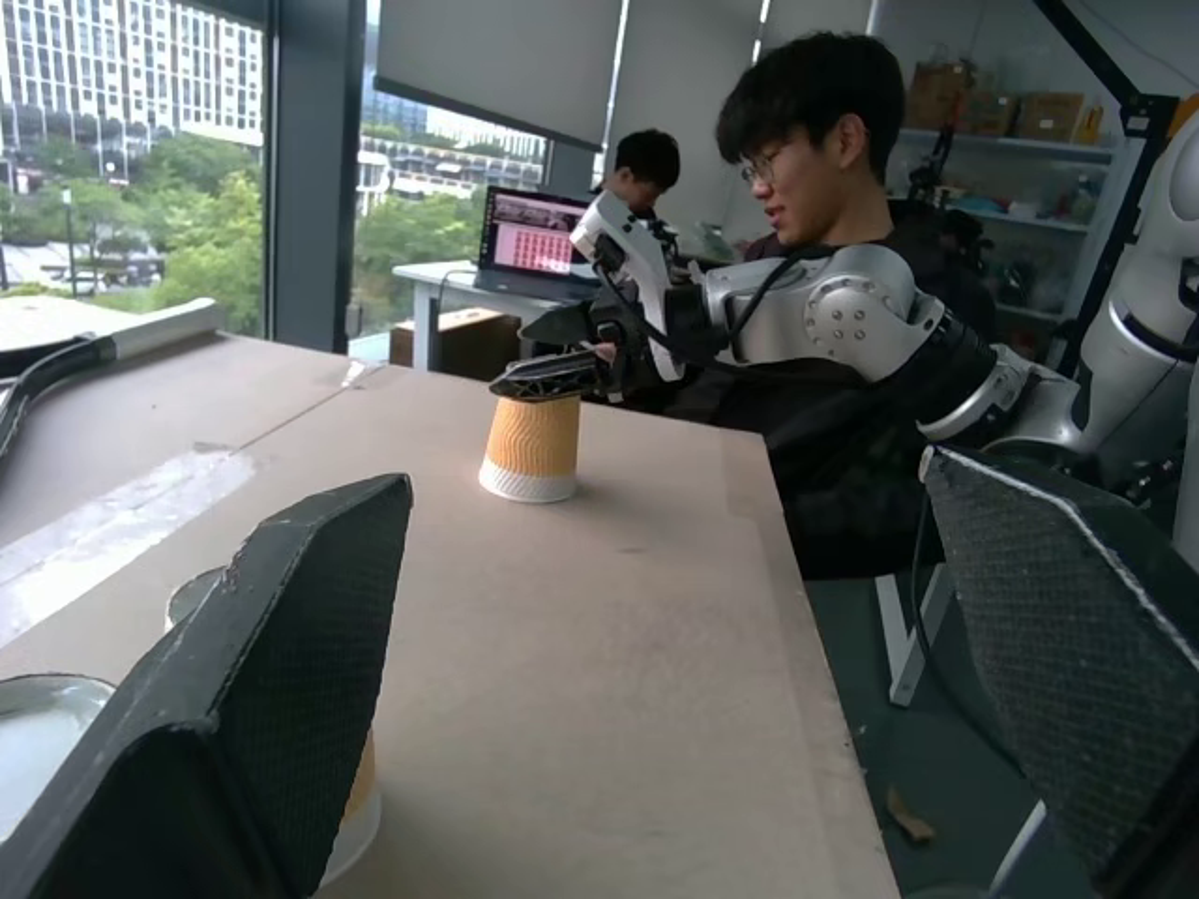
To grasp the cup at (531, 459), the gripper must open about 0.057 m.
